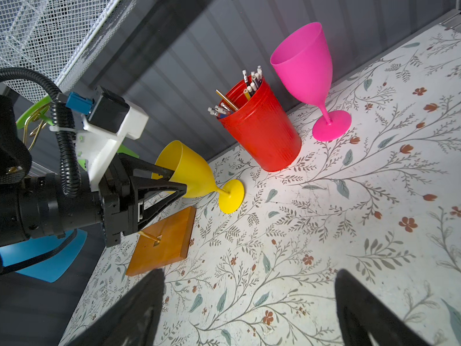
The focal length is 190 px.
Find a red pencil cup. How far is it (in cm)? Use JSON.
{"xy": [258, 125], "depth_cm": 33.2}
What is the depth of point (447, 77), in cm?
29.6
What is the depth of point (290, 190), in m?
0.359
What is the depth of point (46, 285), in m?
0.606
